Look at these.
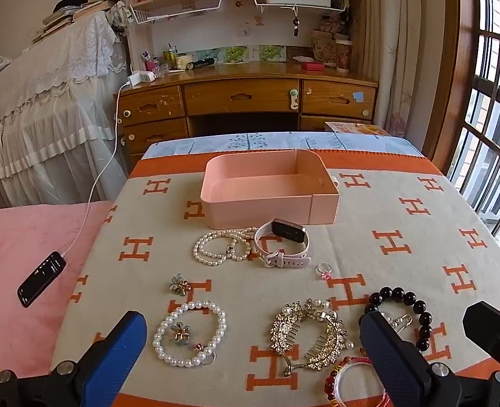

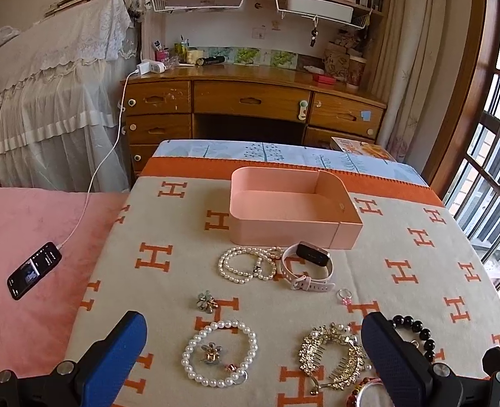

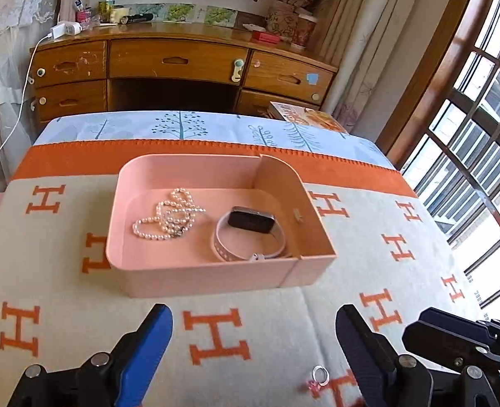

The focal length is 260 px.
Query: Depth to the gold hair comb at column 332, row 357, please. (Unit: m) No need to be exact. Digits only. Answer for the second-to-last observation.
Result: 0.22
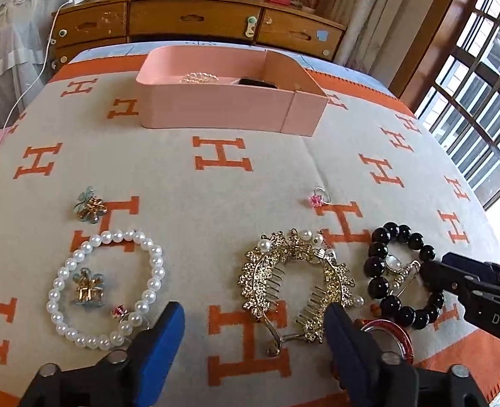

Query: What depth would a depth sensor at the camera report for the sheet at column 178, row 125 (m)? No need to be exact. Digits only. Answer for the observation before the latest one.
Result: 0.38
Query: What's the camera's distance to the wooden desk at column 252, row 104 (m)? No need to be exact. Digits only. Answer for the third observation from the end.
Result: 1.03
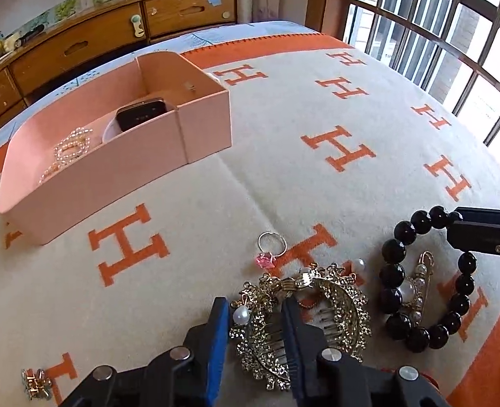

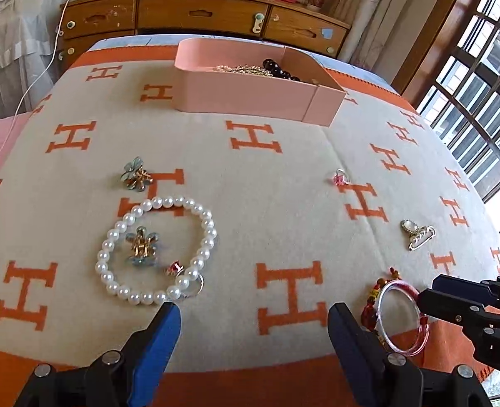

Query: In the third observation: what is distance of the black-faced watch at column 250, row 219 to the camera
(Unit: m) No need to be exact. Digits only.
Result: 0.24
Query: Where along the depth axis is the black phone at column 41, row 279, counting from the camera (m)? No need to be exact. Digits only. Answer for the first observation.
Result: 0.44
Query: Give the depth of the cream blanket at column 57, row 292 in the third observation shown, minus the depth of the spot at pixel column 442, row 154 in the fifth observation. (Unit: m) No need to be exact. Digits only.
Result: -0.05
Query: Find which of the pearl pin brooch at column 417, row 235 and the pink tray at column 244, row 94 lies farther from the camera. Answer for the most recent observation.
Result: pink tray
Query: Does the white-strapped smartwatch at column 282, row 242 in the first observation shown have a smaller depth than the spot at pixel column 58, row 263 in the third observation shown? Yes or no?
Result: no
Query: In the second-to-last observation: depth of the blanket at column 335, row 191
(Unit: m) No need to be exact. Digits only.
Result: 0.17
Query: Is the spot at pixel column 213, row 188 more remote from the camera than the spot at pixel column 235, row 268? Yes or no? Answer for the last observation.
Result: yes
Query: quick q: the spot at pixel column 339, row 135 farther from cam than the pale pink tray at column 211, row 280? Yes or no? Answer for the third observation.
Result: yes
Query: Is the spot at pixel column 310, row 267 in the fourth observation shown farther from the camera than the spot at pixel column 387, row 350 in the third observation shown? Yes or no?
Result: yes
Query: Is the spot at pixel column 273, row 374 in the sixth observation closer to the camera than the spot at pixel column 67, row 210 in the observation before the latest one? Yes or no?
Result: yes
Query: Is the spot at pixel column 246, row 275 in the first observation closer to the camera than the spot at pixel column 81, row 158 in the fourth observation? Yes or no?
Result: no
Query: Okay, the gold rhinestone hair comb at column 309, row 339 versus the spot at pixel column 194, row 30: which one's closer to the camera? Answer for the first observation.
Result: gold rhinestone hair comb at column 309, row 339
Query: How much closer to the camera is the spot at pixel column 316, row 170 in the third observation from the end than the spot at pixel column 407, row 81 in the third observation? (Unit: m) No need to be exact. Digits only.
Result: 0.48
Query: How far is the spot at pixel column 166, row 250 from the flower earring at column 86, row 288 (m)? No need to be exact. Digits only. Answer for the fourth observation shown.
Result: 0.05
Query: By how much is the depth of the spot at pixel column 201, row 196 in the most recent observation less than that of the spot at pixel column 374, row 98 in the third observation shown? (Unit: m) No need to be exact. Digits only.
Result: 0.70
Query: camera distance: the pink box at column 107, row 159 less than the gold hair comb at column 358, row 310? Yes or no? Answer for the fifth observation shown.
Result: no
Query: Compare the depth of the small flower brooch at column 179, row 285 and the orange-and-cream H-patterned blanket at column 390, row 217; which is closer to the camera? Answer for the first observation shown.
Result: small flower brooch
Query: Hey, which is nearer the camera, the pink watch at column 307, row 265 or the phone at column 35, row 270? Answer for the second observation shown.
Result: pink watch
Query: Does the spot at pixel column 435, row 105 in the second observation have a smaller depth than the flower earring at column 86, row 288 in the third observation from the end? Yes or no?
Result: no
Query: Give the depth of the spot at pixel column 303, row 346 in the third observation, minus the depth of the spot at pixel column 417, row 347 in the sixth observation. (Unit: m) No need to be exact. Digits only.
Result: 0.05
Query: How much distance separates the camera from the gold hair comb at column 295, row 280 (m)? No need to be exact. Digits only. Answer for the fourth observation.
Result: 0.15
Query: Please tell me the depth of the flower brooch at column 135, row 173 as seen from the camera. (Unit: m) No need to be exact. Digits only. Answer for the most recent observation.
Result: 0.17
